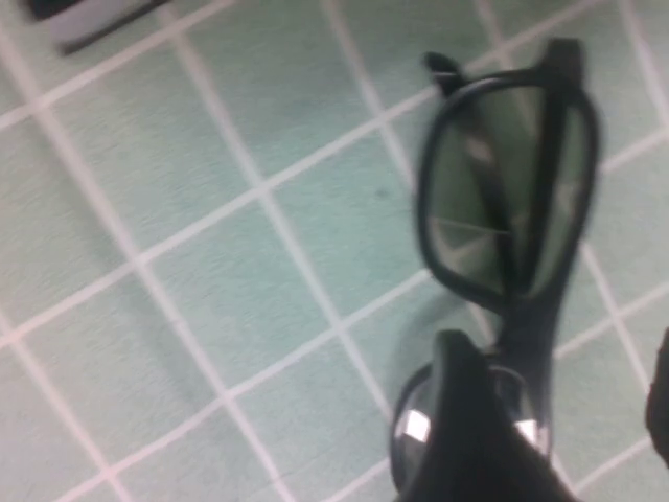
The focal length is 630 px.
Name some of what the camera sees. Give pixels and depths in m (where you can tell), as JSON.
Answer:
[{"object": "case", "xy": [94, 21], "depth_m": 0.151}, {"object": "glasses", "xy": [507, 187]}]

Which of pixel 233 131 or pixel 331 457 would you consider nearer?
pixel 233 131

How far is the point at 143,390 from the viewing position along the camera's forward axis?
0.180 meters

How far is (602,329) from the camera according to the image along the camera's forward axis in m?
0.206

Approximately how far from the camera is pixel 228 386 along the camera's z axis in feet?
0.607

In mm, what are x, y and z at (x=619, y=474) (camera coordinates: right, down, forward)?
(101, 74, 217)

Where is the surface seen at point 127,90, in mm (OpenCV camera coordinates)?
(-52, -44, 166)

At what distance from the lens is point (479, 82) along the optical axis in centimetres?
18.3

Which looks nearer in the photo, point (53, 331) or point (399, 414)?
point (53, 331)

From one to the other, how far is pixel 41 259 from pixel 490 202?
12.9cm

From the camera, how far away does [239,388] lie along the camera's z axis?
186mm

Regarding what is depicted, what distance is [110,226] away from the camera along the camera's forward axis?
0.171 meters

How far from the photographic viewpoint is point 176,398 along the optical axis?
183 mm

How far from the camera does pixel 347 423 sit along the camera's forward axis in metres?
0.194

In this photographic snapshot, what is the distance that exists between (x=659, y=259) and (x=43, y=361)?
0.190 meters

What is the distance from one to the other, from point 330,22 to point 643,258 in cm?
12.4

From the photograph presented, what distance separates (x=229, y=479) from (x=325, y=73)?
0.401ft
